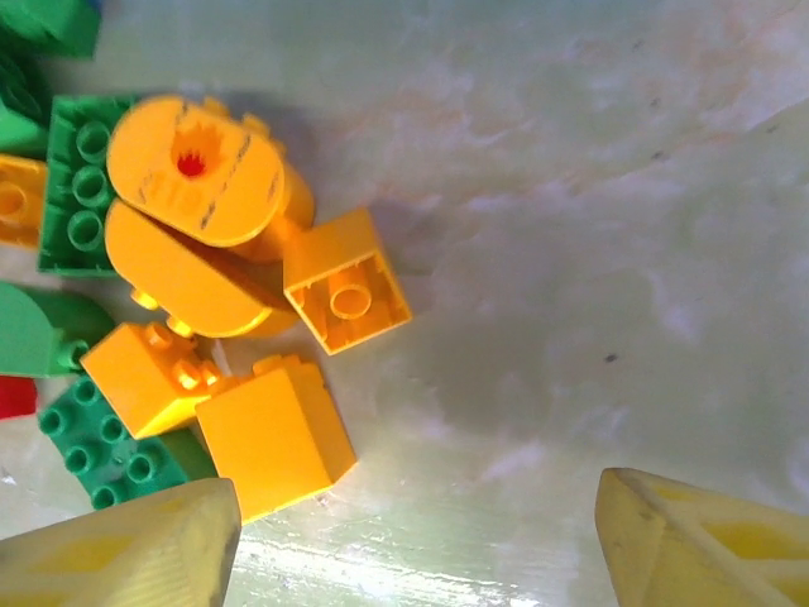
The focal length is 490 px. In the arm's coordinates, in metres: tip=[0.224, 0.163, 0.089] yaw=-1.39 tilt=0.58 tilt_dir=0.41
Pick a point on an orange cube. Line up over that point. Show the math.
Orange cube: at (272, 436)
Where the gripper would land: (450, 438)
Gap right in the image ≈ -0.050 m
Gap up in the image ≈ 0.005 m
Image right, in the arm's axes = (cos(yaw), sin(yaw)) = (cos(-1.39), sin(-1.39)) = (0.180, -0.984)
Image up, in the arm's axes = (-sin(yaw), cos(yaw)) = (0.984, 0.180)
Move = gap right × image right + gap up × image up = -0.050 × (0.180, -0.984) + 0.005 × (0.984, 0.180) = (-0.004, 0.050) m
New position = tip + move = (0.224, 0.163) + (-0.004, 0.050) = (0.220, 0.213) m
Length of the move = √((-0.004)² + 0.050²) = 0.050 m
Lined up to begin with (within 0.02 m)? 0.050 ≥ 0.02, so no
